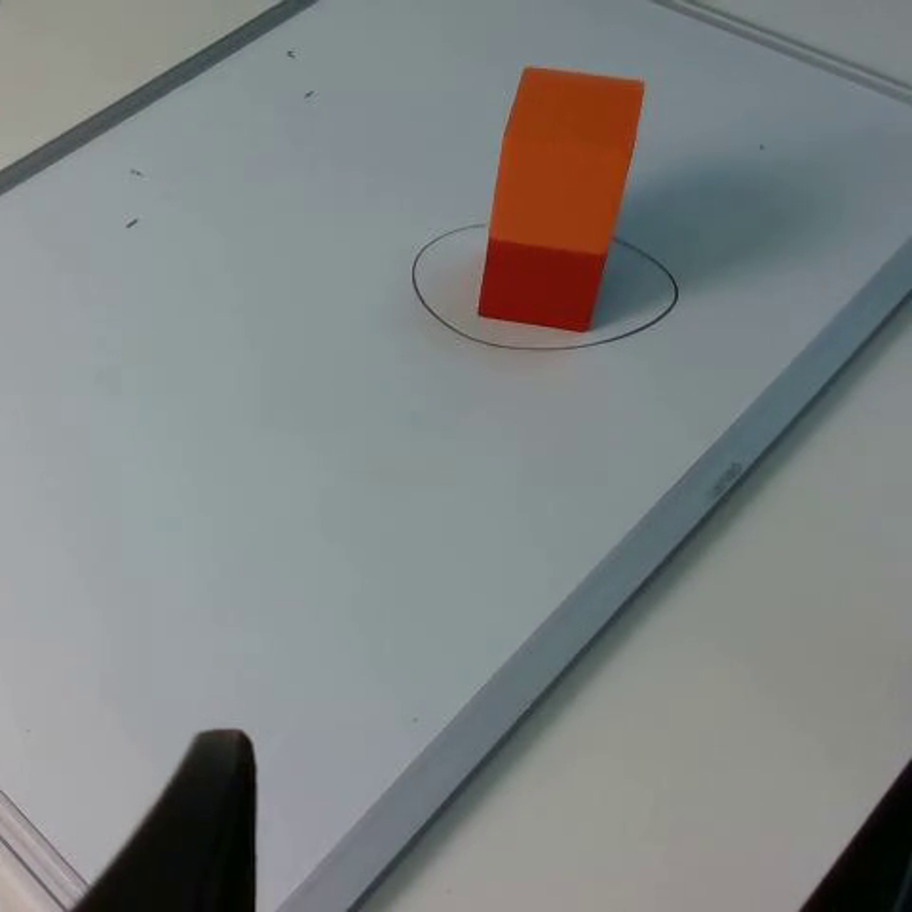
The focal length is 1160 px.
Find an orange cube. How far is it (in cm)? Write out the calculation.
Position in the image: (572, 124)
Edge pixels: (535, 324), (581, 74)
Size in pixels = √((581 − 535)² + (324 − 74)²) = 254 px
Real size ≈ 10.8 cm
Depth = focal length × real size / size in pixels = 1160 × 10.8 / 254 = 49.3 cm
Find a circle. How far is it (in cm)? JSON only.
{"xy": [639, 293], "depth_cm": 54.1}
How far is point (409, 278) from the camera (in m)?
0.556
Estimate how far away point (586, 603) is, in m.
0.442
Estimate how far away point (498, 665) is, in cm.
42.7
